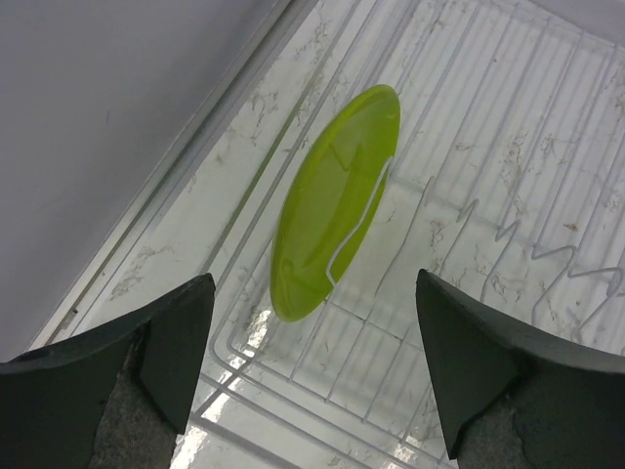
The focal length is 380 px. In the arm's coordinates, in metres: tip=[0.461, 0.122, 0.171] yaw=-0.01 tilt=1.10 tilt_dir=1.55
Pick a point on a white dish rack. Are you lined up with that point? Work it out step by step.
White dish rack: at (469, 210)
Where the gripper would land if lowered vertically: (315, 303)
Error right in the image ≈ 0.127 m
Error up in the image ≈ 0.075 m
Image right, in the arm's axes = (cos(yaw), sin(yaw)) = (cos(-0.01), sin(-0.01)) = (1.000, -0.010)
Image up, in the arm's axes = (-sin(yaw), cos(yaw)) = (0.010, 1.000)
Move = error right × image right + error up × image up = 0.127 × (1.000, -0.010) + 0.075 × (0.010, 1.000) = (0.128, 0.074) m
Goal = tip + move = (0.461, 0.122) + (0.128, 0.074) = (0.589, 0.196) m
Length of the move = √(0.128² + 0.074²) = 0.148 m
Lined up (within 0.02 m)? 0.148 ≥ 0.02, so no
